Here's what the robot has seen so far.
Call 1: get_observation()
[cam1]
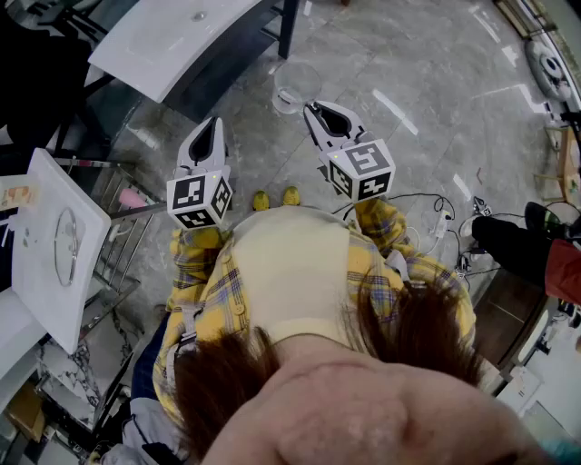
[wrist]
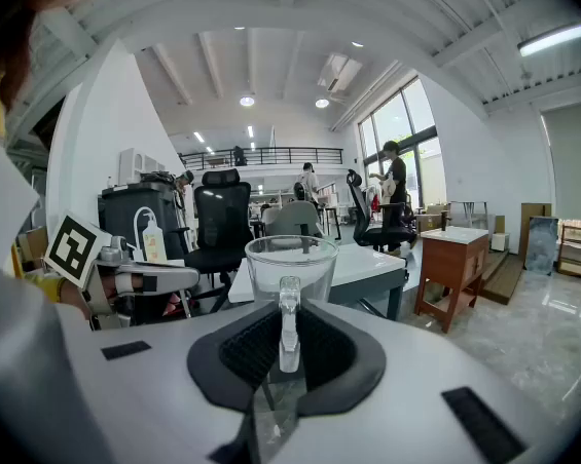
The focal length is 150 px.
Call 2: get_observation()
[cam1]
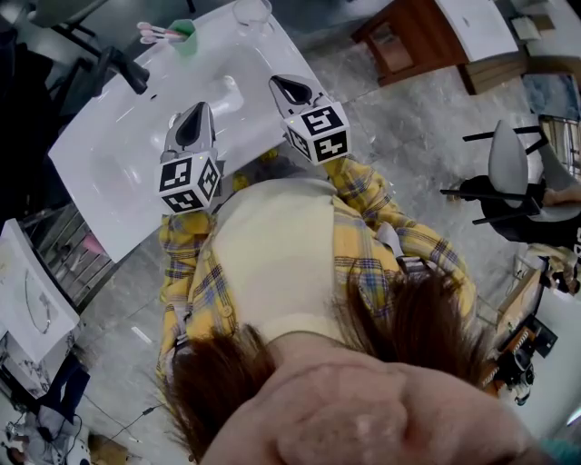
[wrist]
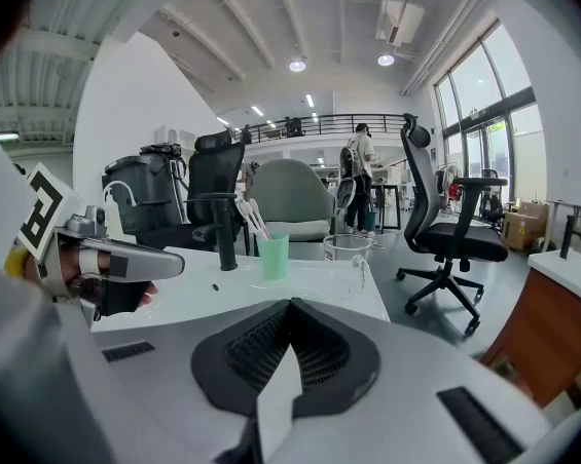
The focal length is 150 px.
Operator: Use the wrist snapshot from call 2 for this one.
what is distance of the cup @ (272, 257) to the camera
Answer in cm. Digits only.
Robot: 31.7
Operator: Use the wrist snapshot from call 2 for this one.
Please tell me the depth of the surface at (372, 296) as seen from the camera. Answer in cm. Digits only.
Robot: 25.3
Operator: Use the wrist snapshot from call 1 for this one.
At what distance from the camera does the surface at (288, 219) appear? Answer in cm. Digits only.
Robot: 115.7
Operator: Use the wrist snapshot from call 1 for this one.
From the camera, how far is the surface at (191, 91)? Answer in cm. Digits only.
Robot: 373.2
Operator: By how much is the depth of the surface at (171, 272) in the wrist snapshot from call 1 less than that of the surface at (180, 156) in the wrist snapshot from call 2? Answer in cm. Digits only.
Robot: 99.2
